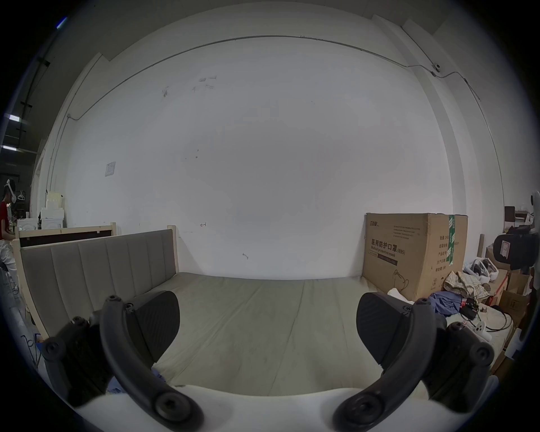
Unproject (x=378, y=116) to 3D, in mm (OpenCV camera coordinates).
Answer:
(1003, -928, 1063)

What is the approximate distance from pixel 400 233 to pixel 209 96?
1.832 metres

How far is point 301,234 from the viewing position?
1.129 m

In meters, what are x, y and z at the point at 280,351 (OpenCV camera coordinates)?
(0.035, 0.462, 0.417)

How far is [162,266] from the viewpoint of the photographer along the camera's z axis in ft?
3.054

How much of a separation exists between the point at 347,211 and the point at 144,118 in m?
2.188

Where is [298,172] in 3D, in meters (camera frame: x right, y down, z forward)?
(0.208, -0.323, 1.122)

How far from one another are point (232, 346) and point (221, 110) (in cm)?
157.3

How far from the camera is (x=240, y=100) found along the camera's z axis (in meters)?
1.137

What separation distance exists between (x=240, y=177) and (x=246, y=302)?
84.3 cm

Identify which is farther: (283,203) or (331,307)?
(283,203)

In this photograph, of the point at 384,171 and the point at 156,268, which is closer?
the point at 156,268

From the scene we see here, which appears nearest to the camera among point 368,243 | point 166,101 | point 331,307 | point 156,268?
point 331,307

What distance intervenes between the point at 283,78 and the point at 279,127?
58.5cm

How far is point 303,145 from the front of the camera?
1.116 metres

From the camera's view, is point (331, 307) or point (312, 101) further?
point (312, 101)

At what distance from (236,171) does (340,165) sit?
79.3 cm

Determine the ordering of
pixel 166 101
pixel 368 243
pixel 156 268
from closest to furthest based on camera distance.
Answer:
1. pixel 156 268
2. pixel 368 243
3. pixel 166 101

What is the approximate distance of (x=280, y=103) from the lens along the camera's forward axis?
3.677ft

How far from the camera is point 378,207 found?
1091 millimetres

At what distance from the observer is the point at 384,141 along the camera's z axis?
1066 millimetres

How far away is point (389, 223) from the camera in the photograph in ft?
2.634

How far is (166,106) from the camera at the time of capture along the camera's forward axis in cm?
115.4
